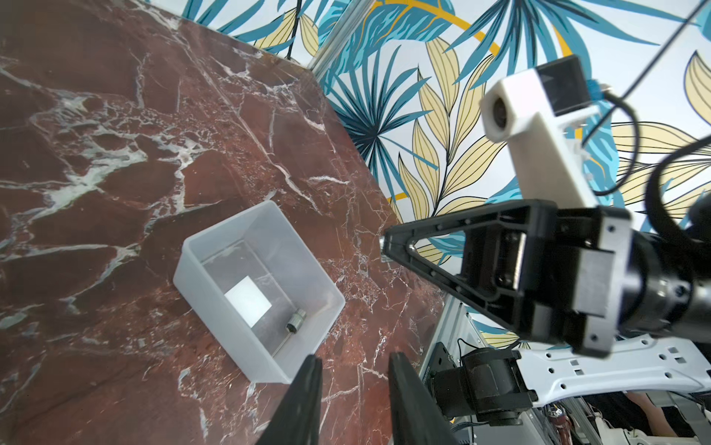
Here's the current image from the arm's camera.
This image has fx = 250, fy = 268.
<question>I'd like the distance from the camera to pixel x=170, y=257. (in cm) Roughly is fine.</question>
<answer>The depth is 25 cm.</answer>
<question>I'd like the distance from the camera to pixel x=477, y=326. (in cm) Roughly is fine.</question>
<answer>The depth is 70 cm.</answer>
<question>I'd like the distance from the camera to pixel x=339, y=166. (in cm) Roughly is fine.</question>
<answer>The depth is 58 cm.</answer>
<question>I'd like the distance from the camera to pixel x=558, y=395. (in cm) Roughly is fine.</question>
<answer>The depth is 32 cm.</answer>
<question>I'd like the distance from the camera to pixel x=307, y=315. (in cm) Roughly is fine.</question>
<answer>The depth is 32 cm.</answer>
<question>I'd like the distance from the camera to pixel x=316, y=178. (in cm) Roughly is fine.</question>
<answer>The depth is 49 cm.</answer>
